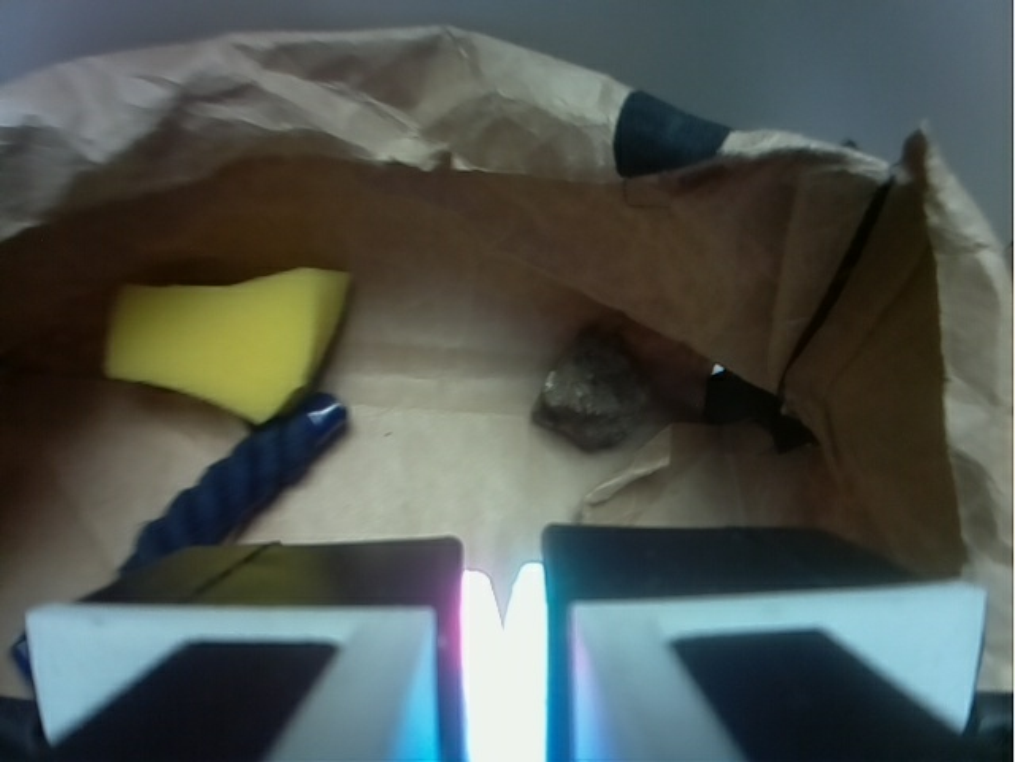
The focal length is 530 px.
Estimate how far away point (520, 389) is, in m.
0.172
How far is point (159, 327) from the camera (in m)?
0.134
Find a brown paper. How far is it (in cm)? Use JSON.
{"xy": [501, 273], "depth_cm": 15.7}
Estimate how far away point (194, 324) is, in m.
0.135
